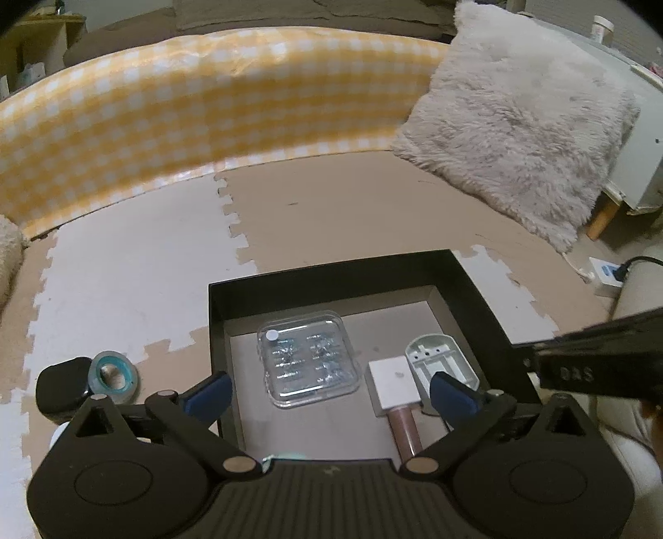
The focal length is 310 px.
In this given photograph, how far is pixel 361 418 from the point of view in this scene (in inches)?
8.73

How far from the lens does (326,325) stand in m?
0.270

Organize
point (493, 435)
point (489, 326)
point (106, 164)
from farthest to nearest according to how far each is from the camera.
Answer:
point (106, 164) → point (489, 326) → point (493, 435)

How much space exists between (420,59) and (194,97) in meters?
0.361

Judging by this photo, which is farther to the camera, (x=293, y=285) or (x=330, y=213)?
(x=330, y=213)

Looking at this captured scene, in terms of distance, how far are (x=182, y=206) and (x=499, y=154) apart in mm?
464

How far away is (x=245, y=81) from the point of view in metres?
0.320

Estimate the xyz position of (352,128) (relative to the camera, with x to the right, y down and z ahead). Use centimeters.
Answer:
(3.9, -30.0, 47.6)

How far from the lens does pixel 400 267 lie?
249 mm

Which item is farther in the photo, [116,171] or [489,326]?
[116,171]

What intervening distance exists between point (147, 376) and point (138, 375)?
0.010 meters

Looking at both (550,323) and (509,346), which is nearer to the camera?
(509,346)

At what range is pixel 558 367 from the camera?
0.118m

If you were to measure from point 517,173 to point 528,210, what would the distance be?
0.202ft

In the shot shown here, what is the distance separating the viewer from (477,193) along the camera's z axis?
1.431 feet

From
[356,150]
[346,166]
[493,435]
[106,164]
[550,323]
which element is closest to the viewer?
[493,435]

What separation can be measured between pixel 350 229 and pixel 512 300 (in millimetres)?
211

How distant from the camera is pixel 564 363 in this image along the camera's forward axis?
0.113 m

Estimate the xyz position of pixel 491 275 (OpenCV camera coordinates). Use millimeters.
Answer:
(194, -32, 336)

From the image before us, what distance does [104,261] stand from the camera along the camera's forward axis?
305mm

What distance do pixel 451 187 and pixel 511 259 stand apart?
6.75 inches

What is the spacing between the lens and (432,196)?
0.433m

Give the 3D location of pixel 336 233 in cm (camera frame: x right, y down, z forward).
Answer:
(0.7, -8.0, 35.6)
